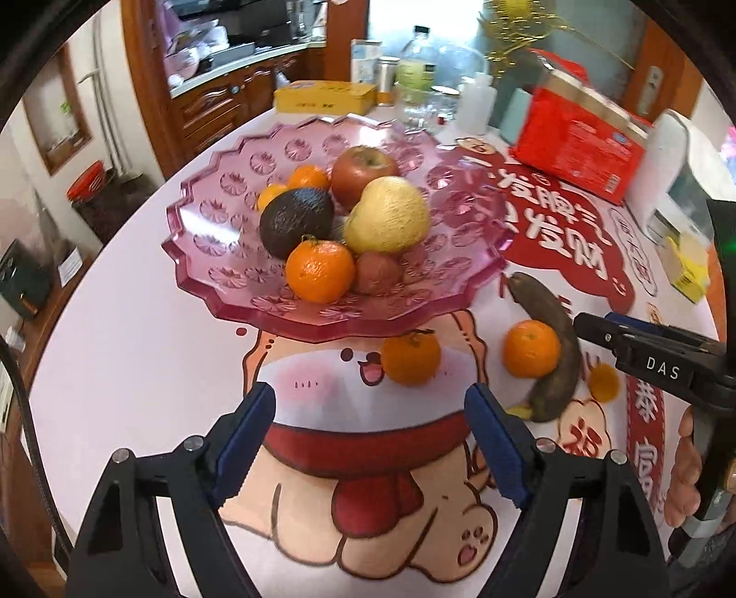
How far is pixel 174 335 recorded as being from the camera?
196mm

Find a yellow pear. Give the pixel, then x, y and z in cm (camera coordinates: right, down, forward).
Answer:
[389, 216], at (1.6, -6.4, 18.3)

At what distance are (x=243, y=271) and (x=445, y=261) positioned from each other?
0.150 metres

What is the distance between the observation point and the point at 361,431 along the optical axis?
0.173 m

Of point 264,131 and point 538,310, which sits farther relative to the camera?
point 264,131

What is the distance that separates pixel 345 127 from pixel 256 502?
36.1 centimetres

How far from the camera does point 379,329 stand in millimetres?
133

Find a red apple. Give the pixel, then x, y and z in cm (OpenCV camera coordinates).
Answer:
(364, 173), at (-0.2, -12.0, 22.4)

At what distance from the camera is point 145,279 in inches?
8.77

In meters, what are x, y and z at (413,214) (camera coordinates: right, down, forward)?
(0.033, -0.068, 0.187)

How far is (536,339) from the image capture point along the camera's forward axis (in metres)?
0.176

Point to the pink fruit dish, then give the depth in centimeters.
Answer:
(221, 258), 18.8 centimeters

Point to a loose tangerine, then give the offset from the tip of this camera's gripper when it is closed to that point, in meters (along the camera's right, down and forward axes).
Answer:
[411,358], offset (0.028, -0.007, 0.040)

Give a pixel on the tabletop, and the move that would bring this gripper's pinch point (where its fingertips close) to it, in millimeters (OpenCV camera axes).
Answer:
(138,368), offset (-191, 13, 47)

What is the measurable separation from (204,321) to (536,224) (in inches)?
15.02

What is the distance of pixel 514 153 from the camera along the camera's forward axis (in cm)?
39.2

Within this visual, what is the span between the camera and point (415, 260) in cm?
22.4

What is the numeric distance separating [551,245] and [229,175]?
0.366m

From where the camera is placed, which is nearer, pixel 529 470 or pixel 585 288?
pixel 529 470

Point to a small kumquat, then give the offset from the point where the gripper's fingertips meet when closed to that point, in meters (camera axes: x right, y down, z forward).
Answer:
(604, 382), offset (0.205, 0.026, 0.043)

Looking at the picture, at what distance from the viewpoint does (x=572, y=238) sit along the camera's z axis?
29.9cm

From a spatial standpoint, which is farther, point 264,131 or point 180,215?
point 264,131

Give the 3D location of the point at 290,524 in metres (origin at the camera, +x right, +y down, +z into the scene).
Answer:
(-0.048, 0.134, 0.137)
